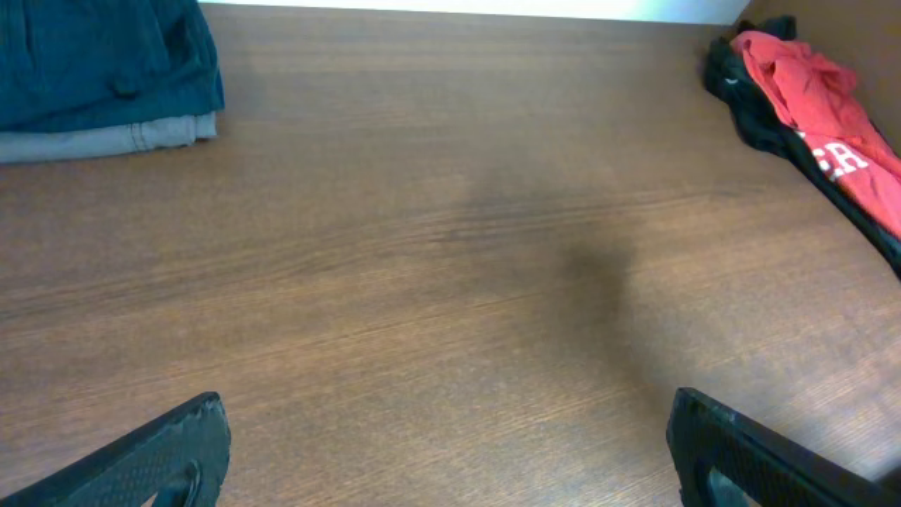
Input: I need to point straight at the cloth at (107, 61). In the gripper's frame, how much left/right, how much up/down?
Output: Left 28.9 cm; up 5.1 cm.
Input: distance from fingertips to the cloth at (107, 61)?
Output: About 45.0 cm.
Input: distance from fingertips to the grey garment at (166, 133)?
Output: About 42.2 cm.
